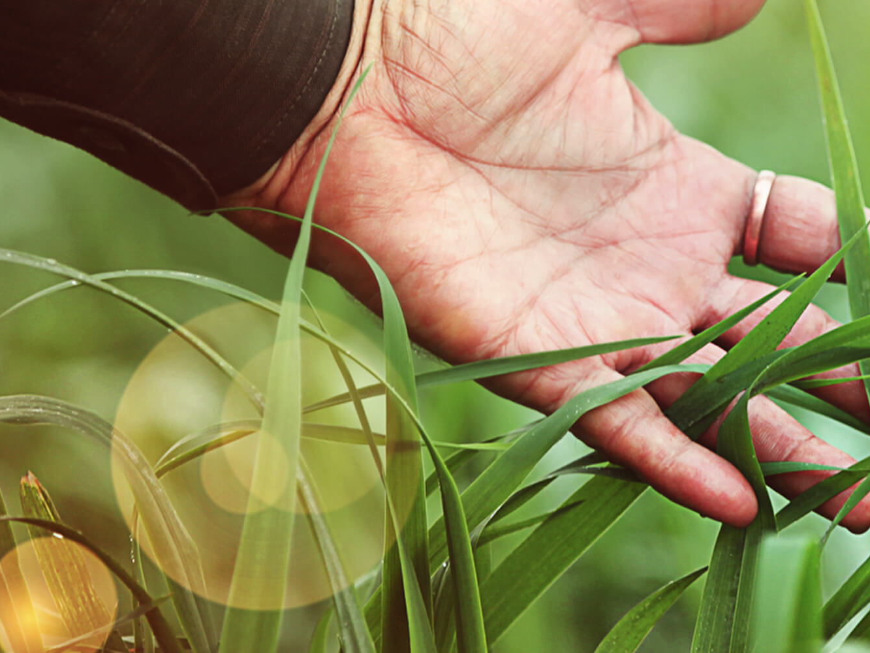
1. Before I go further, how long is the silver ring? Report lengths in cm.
2.1
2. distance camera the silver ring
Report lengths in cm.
21.8
